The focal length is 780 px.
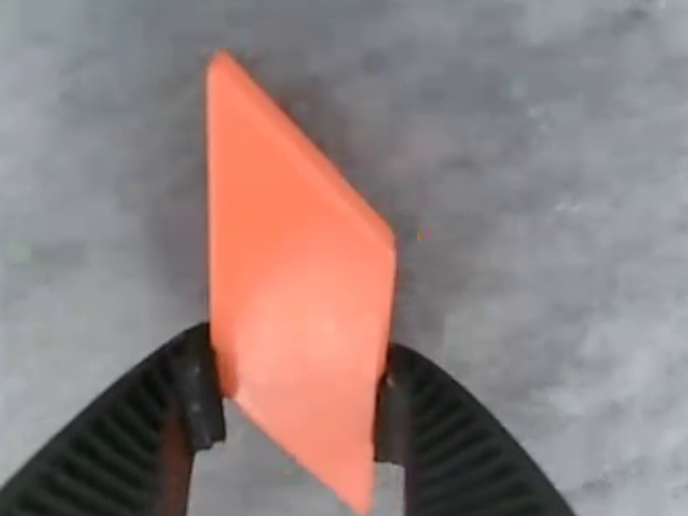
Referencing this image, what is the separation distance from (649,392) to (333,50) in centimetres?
7.8

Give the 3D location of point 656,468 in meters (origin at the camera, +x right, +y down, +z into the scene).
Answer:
(0.055, 0.037, 0.141)

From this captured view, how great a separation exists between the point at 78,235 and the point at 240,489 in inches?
2.24

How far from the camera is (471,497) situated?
0.094 m

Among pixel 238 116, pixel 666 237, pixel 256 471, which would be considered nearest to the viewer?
pixel 238 116

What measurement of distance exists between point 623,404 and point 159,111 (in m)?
0.090

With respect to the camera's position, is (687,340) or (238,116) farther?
(687,340)

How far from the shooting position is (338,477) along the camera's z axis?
0.414ft

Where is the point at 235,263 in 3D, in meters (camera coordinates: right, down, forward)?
(-0.015, 0.001, 0.109)

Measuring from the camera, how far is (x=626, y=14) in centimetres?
10.4

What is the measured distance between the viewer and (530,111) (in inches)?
4.33

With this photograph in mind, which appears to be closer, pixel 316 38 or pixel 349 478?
pixel 316 38

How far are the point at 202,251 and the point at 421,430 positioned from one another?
4.4 cm

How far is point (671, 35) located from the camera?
10.5 cm

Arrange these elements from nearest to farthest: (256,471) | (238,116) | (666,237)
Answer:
(238,116) < (666,237) < (256,471)

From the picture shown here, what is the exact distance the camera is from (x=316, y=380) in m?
0.117

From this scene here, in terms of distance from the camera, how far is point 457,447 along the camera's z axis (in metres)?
0.102

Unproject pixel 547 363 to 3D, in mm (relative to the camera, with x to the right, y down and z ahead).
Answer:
(34, 17, 130)

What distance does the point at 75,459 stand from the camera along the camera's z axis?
0.096 metres

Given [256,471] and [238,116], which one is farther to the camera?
[256,471]

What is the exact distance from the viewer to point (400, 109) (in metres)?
0.110
